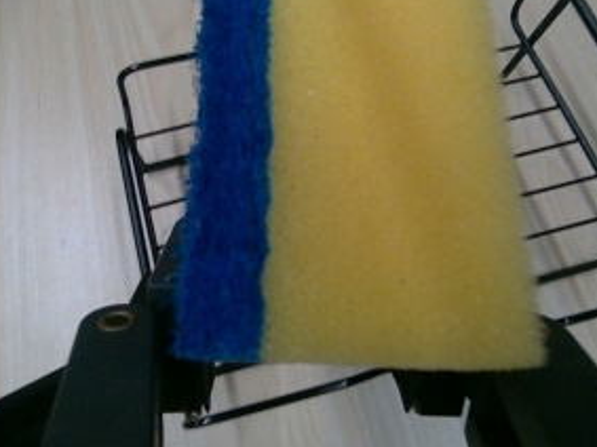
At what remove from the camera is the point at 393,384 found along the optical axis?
21.2 cm

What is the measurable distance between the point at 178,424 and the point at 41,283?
95 millimetres

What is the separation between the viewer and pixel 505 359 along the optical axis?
0.06 metres

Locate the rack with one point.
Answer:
(593, 169)

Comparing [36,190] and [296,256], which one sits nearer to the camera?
[296,256]

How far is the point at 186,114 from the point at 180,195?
0.05 m

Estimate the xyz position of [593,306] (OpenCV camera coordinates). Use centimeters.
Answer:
(13.6, 3.9, 23.0)

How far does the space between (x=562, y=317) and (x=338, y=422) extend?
0.377 feet

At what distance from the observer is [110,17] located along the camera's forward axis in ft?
0.86

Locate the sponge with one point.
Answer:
(372, 159)

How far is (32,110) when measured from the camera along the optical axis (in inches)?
9.44

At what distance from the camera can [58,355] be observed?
0.20m

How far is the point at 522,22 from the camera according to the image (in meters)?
0.27

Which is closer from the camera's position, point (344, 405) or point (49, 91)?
point (344, 405)

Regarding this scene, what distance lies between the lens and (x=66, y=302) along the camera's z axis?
8.30 inches

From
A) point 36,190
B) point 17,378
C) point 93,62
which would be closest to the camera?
point 17,378

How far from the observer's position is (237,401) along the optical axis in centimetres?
20.4

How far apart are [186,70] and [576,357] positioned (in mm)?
235

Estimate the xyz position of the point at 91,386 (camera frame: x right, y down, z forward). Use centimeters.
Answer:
(-2.7, 2.2, 5.9)
